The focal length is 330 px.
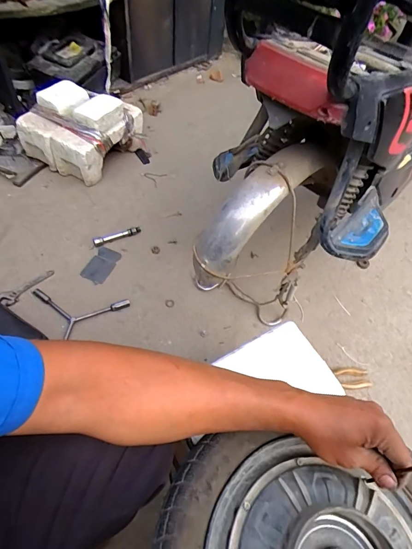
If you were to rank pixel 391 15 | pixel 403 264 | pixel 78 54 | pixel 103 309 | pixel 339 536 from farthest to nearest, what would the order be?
1. pixel 391 15
2. pixel 78 54
3. pixel 403 264
4. pixel 103 309
5. pixel 339 536

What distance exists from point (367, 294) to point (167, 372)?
77.4 centimetres

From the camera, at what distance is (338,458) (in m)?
0.340

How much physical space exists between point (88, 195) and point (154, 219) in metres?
0.236

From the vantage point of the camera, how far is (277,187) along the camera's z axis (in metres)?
0.547

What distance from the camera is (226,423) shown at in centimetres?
34.1

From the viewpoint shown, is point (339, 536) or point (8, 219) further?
point (8, 219)

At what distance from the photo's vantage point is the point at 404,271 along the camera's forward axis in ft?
3.244

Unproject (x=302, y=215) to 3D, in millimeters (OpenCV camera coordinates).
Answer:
(298, -182, 1034)

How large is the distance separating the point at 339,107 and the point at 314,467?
0.416 metres

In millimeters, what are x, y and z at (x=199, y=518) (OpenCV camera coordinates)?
(-6, 255, 348)

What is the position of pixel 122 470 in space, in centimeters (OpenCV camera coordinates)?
(-8.7, 20.6, 35.0)

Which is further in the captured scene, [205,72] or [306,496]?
[205,72]

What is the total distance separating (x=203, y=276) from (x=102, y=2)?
4.382 ft

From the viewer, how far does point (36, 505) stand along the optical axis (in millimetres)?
333

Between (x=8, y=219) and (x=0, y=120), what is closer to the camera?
(x=8, y=219)

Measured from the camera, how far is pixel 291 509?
35.8 centimetres

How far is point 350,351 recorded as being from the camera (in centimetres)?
83.2

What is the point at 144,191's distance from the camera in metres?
1.095

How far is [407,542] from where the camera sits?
35.9 cm

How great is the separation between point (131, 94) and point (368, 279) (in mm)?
1221

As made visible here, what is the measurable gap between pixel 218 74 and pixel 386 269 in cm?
144.6

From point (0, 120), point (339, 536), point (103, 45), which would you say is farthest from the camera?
point (103, 45)
